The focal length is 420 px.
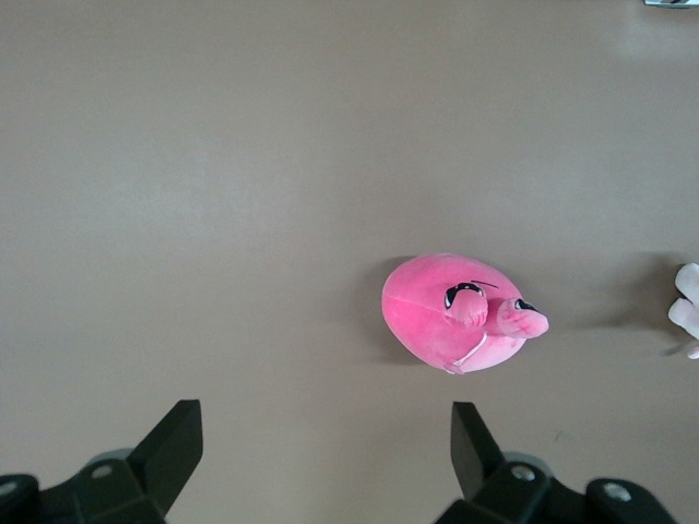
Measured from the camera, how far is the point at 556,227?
63.1 centimetres

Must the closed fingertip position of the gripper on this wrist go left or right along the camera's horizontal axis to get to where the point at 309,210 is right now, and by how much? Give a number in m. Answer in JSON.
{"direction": "left", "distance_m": 0.053}

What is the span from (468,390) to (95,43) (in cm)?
73.9

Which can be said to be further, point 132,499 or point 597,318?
point 597,318

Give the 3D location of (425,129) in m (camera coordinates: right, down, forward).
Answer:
(0.105, -0.199, 0.612)

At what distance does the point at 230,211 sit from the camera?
0.614m

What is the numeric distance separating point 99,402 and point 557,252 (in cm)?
72.6

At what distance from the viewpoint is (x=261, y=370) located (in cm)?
63.6

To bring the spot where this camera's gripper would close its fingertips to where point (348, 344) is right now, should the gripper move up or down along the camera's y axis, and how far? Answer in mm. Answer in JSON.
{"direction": "down", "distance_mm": 55}

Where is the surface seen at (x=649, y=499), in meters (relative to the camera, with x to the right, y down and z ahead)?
(0.065, 0.051, 0.093)

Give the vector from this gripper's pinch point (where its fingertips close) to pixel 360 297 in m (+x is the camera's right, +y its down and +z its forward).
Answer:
(0.022, -0.016, 0.467)

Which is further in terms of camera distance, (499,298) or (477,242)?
(477,242)

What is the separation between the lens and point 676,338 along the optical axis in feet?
2.134

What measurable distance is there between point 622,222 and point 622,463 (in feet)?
1.250

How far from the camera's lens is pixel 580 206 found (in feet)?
2.065

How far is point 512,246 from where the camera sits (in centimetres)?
63.2

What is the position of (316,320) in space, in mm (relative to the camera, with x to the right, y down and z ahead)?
(-55, 80, 632)

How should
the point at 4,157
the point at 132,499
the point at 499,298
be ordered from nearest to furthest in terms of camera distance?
the point at 132,499 < the point at 499,298 < the point at 4,157

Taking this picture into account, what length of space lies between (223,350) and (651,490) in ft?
2.325

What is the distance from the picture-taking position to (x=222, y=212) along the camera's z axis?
61.4cm

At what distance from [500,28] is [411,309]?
427 millimetres

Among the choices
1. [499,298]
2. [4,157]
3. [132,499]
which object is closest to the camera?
[132,499]

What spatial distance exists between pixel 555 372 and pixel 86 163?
2.502 ft

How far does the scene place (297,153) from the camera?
2.001 feet

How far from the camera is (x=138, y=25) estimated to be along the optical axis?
23.15 inches

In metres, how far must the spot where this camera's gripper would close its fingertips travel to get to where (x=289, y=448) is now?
0.537

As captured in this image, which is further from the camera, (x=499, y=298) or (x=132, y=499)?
(x=499, y=298)
